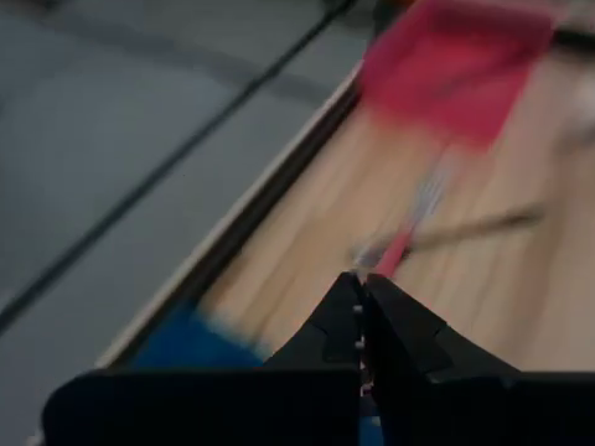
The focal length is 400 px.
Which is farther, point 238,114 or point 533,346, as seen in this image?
point 238,114

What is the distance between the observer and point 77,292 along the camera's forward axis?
1402mm

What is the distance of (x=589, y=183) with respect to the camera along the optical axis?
39.4 centimetres

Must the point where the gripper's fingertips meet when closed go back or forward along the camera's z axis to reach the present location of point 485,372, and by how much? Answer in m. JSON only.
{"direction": "back", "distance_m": 0.052}

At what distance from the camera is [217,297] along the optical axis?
37.3cm

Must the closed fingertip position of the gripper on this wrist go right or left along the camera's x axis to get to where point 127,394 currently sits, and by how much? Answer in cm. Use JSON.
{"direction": "left", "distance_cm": 3.5}

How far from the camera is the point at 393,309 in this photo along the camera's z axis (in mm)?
81

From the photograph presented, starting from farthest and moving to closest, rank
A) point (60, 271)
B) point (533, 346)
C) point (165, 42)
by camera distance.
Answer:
point (165, 42), point (60, 271), point (533, 346)

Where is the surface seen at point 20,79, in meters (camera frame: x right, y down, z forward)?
(-1.467, -0.762, 2.273)

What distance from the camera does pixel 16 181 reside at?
69.98 inches

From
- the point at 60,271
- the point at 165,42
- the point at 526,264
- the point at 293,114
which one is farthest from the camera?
the point at 165,42

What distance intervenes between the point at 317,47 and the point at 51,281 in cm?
165.5

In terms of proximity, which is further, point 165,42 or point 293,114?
point 165,42

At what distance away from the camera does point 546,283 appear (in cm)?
33.6

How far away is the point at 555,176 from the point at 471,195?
9.7cm

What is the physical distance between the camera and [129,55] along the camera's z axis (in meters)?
2.321

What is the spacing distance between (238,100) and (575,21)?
159.1 cm

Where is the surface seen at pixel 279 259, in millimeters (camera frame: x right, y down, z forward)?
(-16, 35, 390)

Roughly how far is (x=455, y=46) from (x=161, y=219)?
1.253 m

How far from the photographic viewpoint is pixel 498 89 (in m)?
0.502

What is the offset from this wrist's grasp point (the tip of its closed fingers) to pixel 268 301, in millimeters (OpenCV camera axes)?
(-46, 51, 255)

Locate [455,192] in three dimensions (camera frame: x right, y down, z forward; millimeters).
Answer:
(167, -32, 411)

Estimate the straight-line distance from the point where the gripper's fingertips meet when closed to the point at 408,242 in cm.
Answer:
28.0

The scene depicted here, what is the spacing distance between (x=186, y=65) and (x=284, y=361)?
2.371 meters

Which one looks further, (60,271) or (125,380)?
(60,271)

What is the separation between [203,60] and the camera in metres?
2.210

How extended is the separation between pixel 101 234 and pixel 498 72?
1.449m
